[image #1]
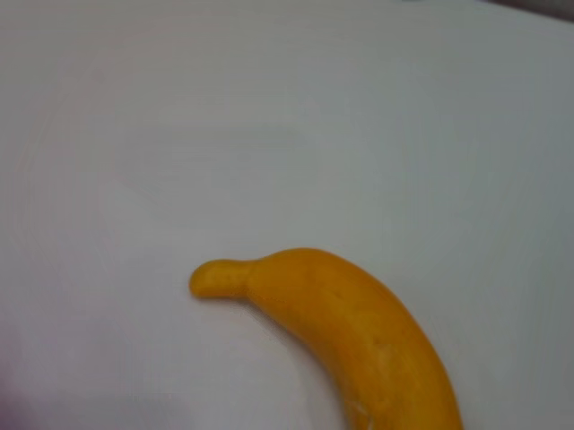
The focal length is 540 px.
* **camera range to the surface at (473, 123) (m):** 0.322
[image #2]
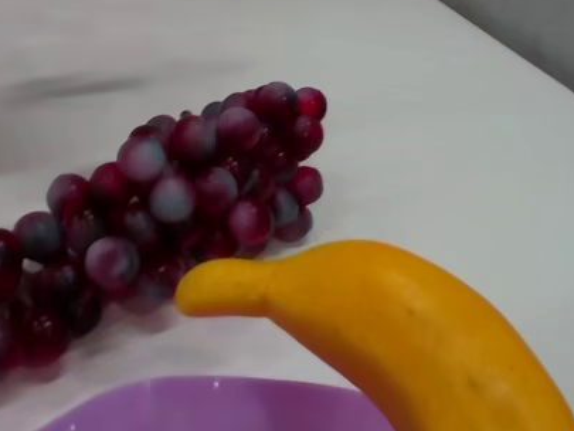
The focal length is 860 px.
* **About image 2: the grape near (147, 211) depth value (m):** 0.340
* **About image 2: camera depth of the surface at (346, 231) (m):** 0.426
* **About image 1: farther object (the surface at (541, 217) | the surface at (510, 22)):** surface at (510, 22)
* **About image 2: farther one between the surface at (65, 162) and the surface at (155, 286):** surface at (65, 162)
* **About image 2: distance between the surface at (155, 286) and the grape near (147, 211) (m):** 0.030
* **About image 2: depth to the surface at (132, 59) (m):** 0.515
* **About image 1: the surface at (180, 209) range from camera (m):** 0.273
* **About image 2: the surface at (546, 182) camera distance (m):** 0.499
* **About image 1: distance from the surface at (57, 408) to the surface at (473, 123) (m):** 0.260
